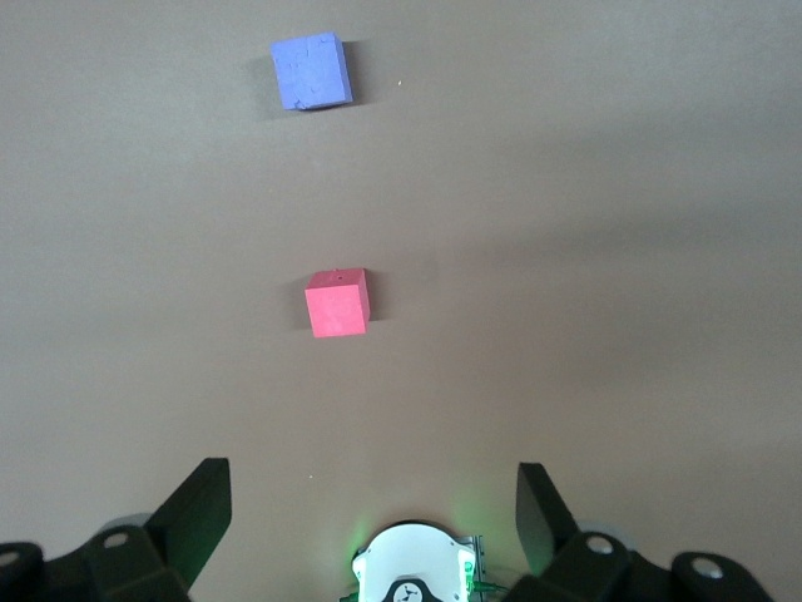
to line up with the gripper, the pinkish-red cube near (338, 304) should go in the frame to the right.
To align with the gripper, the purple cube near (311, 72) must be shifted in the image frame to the right.
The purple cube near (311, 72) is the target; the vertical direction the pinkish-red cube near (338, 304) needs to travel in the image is up.
